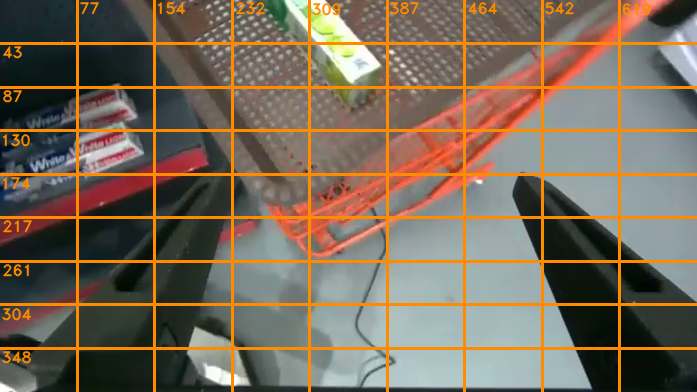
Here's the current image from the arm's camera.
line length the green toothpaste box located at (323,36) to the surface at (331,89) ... 59 millimetres
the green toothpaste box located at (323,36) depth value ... 361 millimetres
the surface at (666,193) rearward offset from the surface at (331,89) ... 859 millimetres
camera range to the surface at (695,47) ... 1274 millimetres
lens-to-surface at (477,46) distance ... 427 millimetres
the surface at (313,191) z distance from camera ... 300 millimetres
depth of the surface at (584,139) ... 1311 millimetres
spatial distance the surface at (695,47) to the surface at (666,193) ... 527 millimetres
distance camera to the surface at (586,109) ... 1349 millimetres
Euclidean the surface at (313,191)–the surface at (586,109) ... 1426 millimetres
